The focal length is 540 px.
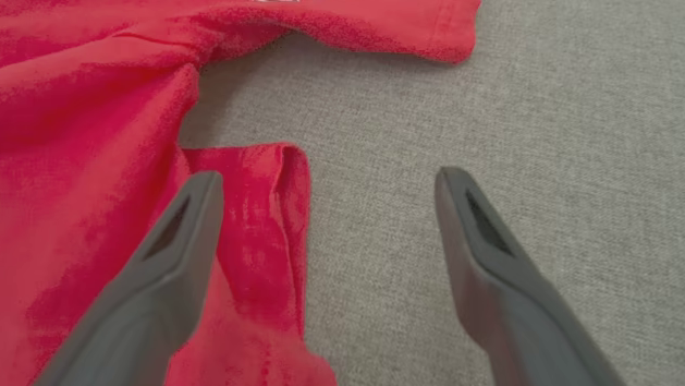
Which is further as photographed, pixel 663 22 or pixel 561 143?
pixel 663 22

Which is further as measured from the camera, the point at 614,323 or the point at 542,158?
the point at 542,158

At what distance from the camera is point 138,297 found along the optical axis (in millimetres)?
81

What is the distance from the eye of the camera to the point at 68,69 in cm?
17.3

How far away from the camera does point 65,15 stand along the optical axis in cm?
20.5

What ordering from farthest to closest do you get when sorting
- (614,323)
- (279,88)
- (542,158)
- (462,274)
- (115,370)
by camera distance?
(279,88) → (542,158) → (614,323) → (462,274) → (115,370)

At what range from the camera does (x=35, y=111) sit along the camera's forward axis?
0.171 meters

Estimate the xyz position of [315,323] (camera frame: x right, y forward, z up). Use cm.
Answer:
(-0.7, 15.2, -3.7)

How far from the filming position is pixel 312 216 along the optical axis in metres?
0.173

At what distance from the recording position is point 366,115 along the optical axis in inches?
7.75

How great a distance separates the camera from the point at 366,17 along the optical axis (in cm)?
21.0

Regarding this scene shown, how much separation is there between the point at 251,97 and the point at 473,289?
0.140 m

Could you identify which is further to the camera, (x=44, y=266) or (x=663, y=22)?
(x=663, y=22)

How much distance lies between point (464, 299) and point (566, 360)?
23 millimetres

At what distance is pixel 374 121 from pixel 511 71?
0.203ft

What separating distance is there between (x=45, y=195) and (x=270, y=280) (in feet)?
0.251

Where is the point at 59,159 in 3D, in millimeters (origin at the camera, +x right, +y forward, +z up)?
(-91, 172, 11)

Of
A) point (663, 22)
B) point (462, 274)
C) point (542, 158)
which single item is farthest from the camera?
point (663, 22)

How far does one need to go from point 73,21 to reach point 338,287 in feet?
0.480

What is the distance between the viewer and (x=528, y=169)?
0.179 meters

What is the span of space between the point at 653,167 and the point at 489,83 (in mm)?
65

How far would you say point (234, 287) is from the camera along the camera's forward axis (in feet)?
0.496

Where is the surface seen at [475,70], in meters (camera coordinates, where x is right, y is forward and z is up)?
(0.053, 0.211, 0.049)
